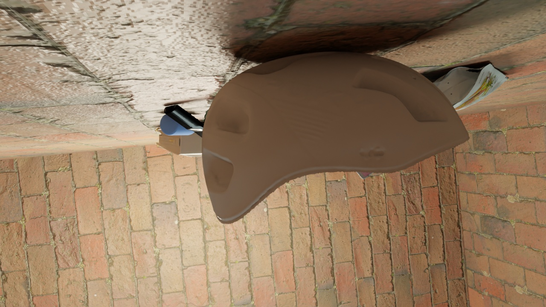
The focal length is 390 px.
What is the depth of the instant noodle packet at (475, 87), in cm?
73.3
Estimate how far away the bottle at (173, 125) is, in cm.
90.8
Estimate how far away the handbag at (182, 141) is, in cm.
124.3
